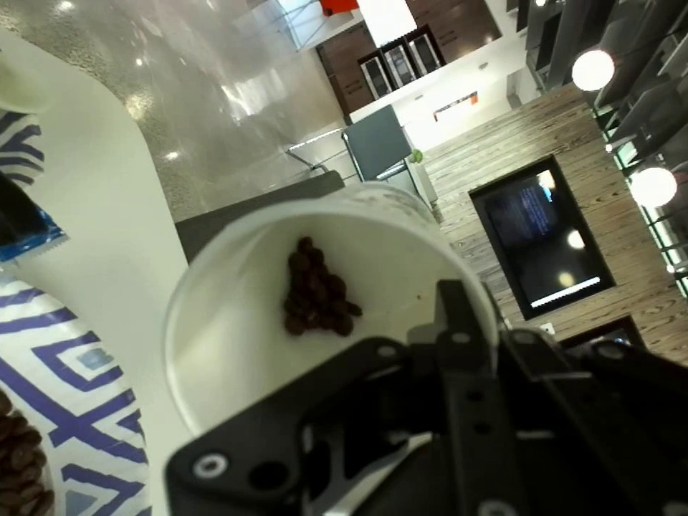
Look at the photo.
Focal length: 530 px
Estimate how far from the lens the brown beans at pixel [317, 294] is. 21.0 cm
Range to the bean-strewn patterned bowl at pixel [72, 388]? 21.5 cm
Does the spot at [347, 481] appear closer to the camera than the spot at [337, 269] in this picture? yes
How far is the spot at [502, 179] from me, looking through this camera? 473.2 cm
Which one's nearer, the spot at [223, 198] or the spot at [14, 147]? the spot at [14, 147]
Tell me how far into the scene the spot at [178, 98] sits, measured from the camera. 236.9 cm
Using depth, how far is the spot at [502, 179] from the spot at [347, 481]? 490.1 cm
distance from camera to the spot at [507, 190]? 472.8 cm
